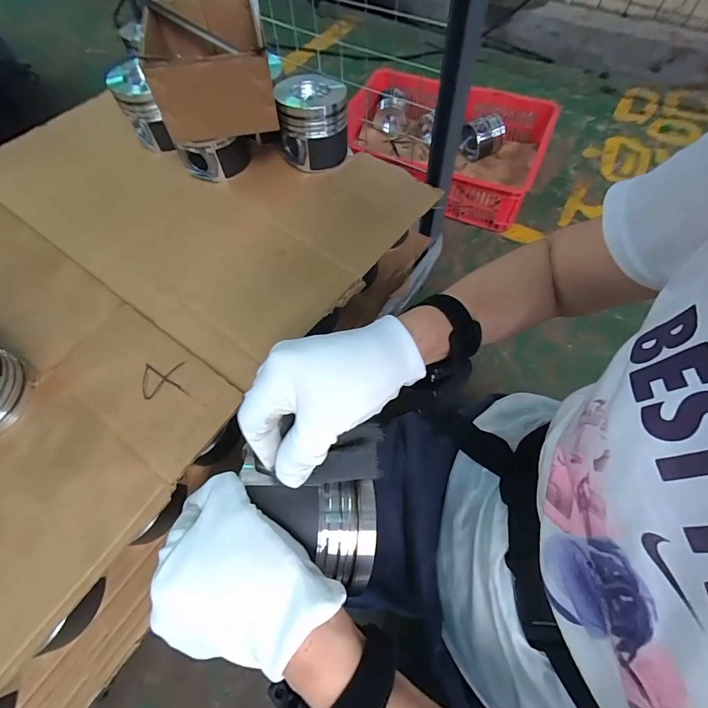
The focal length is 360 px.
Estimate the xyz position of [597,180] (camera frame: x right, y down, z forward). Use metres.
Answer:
(0.761, -0.543, 1.137)

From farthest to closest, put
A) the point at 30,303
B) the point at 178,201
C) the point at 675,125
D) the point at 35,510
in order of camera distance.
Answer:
the point at 675,125 → the point at 178,201 → the point at 30,303 → the point at 35,510

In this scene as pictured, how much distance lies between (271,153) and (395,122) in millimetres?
751

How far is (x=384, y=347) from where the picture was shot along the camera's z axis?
0.800 feet

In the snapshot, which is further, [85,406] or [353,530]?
[85,406]

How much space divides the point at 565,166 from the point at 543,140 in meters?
0.134

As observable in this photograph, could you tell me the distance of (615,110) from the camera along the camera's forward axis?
1291mm

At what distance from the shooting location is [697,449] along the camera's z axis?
6.52 inches

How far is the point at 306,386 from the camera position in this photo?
23.2cm

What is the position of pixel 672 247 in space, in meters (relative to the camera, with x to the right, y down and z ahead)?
(0.193, -0.065, 0.221)

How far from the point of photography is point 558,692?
24.4cm

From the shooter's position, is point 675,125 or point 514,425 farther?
point 675,125

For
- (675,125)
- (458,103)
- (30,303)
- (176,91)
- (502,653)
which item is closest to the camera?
(502,653)

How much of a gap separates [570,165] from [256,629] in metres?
1.436

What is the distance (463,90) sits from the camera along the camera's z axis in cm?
143.3

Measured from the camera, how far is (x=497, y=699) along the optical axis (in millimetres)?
276

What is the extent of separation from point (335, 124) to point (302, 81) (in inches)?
3.23

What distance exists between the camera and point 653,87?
4.336 ft

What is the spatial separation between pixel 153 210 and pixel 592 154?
51.97 inches

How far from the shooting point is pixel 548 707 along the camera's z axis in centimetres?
24.7

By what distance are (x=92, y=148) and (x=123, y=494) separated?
592mm

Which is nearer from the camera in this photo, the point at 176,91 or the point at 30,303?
the point at 176,91

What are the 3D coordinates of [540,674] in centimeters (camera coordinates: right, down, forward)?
(12.5, 21.6, 24.5)
